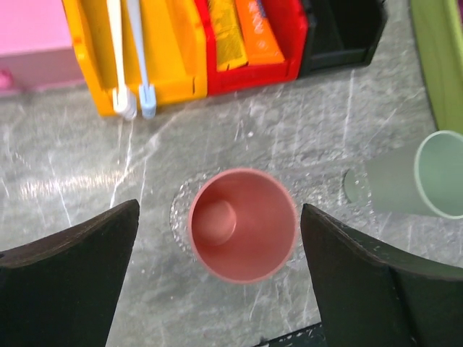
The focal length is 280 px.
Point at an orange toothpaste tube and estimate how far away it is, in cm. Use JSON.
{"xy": [262, 50], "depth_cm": 33.8}
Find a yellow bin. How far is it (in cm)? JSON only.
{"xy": [174, 36], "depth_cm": 35.2}
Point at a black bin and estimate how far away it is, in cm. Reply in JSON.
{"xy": [346, 28], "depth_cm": 40.6}
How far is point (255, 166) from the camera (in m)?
0.36
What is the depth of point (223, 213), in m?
0.34
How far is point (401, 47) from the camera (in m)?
0.46
